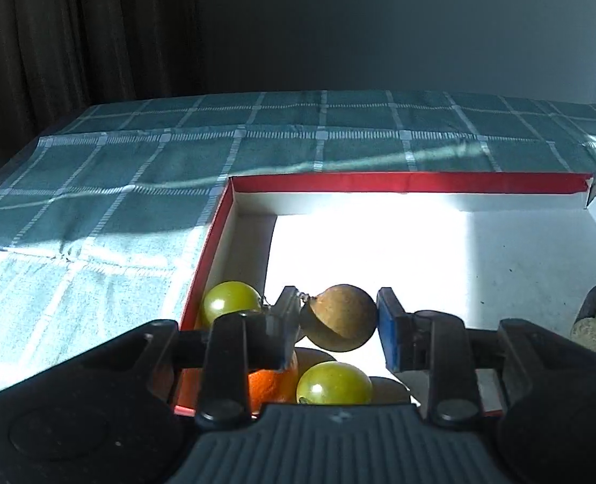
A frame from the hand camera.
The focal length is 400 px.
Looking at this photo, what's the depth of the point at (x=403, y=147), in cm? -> 39.6 centimeters
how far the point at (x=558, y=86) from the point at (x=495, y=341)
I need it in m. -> 1.104 meters
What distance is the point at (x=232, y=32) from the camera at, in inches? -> 42.9 inches
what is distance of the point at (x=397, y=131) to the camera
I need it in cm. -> 41.7 centimeters
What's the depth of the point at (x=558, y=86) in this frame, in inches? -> 33.8 inches
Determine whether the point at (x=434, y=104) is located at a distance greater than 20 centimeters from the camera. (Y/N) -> Y
